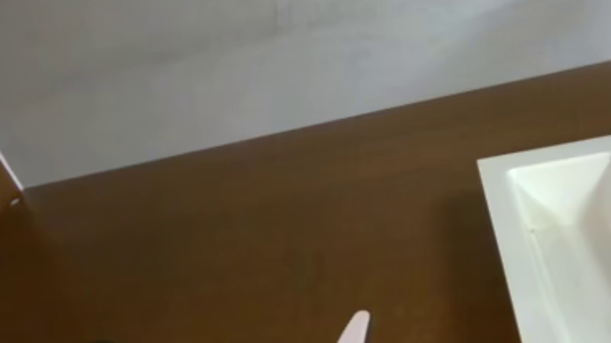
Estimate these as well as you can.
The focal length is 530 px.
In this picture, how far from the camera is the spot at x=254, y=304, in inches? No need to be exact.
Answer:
15
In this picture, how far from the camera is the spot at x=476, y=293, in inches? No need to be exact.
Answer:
13
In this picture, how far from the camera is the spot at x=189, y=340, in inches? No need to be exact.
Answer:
15
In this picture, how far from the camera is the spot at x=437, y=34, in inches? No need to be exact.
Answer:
22
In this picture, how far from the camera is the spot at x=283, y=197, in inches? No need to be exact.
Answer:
20
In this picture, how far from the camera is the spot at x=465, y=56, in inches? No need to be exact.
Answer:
22
